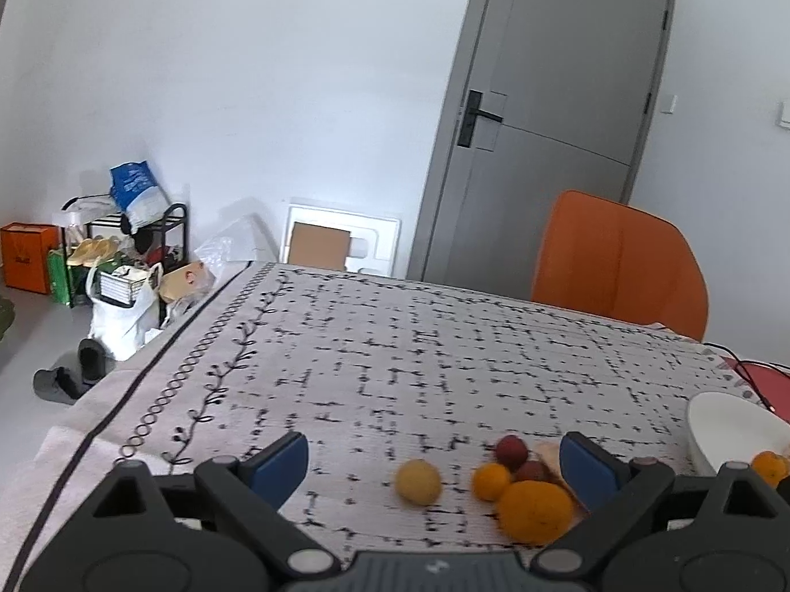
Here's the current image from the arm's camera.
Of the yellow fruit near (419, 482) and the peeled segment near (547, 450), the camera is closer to the yellow fruit.
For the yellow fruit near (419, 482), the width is 2.7 centimetres.
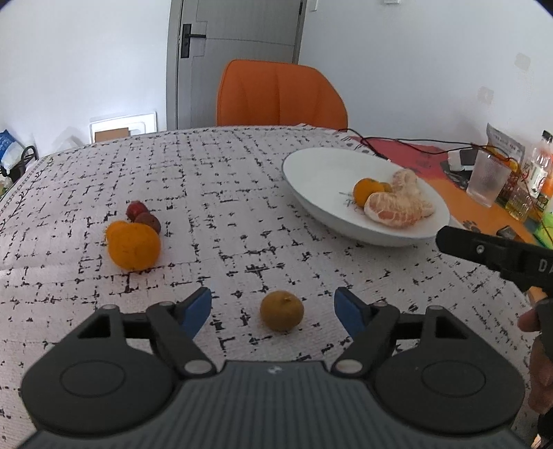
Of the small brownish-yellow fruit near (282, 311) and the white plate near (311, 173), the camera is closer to the small brownish-yellow fruit.
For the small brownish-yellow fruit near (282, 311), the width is 2.8 centimetres.
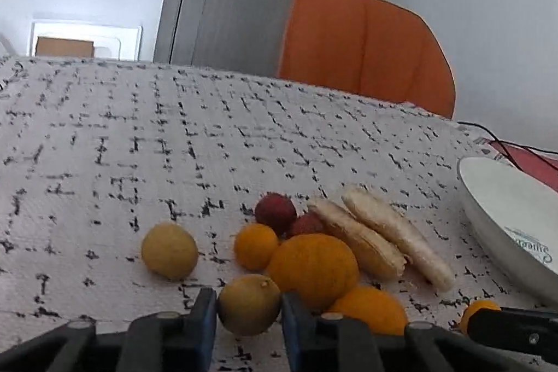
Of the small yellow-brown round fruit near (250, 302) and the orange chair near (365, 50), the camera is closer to the small yellow-brown round fruit.
